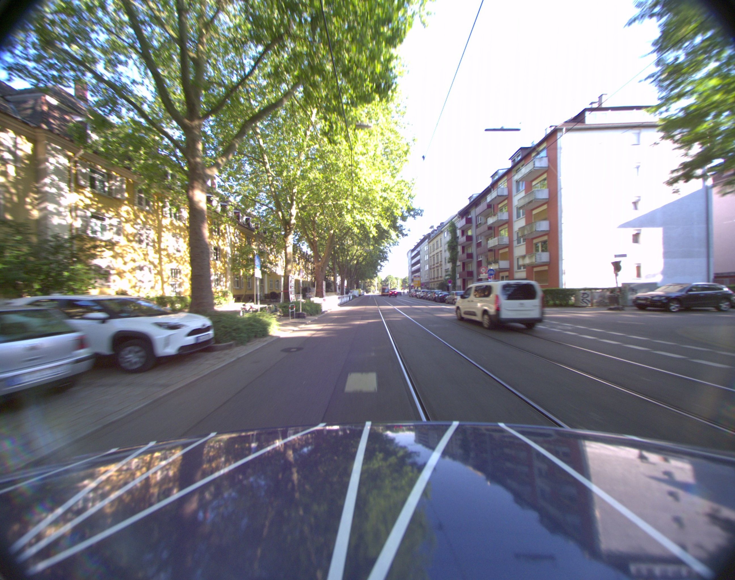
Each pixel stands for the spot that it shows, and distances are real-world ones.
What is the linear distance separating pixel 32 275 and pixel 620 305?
29.8 meters

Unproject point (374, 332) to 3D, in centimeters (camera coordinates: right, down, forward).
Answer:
(21, 154, 991)

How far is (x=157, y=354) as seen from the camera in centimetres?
503

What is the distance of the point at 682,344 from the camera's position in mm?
7458

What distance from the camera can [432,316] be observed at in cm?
1550

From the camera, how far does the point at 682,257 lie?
21.2 metres

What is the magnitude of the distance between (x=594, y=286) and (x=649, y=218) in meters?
7.16

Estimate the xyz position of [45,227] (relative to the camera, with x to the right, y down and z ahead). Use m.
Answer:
(-17.11, -3.47, 13.64)

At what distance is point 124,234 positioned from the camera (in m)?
17.9

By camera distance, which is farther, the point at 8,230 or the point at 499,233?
the point at 499,233

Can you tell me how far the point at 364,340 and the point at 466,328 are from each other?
474 centimetres

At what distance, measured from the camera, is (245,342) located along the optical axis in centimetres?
788

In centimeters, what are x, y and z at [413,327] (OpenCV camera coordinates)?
(195, 152, 1123)

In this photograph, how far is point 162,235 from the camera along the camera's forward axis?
21.1 m

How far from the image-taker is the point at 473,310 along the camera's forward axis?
419 inches

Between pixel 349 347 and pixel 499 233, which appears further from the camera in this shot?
pixel 499 233

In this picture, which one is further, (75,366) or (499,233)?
(499,233)

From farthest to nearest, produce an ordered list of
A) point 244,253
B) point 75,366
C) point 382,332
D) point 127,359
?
point 244,253
point 382,332
point 127,359
point 75,366

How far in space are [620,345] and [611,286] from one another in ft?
62.3

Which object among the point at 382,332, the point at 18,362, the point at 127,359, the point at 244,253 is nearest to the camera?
the point at 18,362

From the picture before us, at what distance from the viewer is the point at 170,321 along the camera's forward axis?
6109mm

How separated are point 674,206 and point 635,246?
14.9 feet

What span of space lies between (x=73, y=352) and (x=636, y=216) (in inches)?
1275
